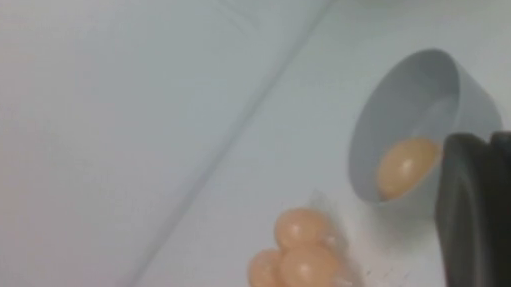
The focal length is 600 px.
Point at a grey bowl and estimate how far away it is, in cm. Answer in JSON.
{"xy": [426, 97], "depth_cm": 47.0}
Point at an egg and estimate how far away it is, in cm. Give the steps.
Position in the image: (411, 159)
Edge pixels: (379, 190), (429, 140)
Span in pixels = sqrt((429 - 379)^2 + (190 - 140)^2) = 71 px
Real span ≈ 4.9 cm
Depth = focal length * real span / span in pixels = 600 * 4.9 / 71 = 41.4 cm
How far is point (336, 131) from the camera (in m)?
0.590
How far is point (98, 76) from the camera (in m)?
0.774
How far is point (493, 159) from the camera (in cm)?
10.1
